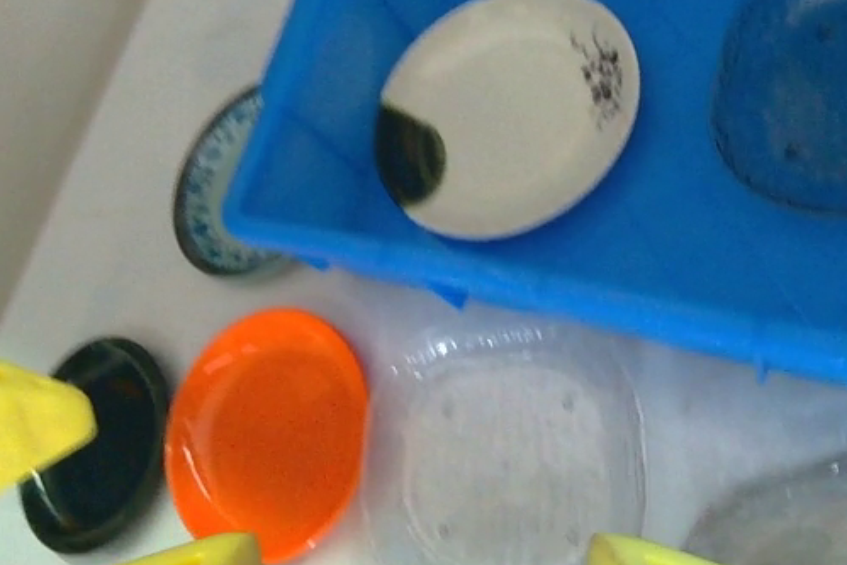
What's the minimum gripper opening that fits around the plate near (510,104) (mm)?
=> about 149 mm
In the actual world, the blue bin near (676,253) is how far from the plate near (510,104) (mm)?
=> about 127 mm
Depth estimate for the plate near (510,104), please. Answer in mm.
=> about 373 mm
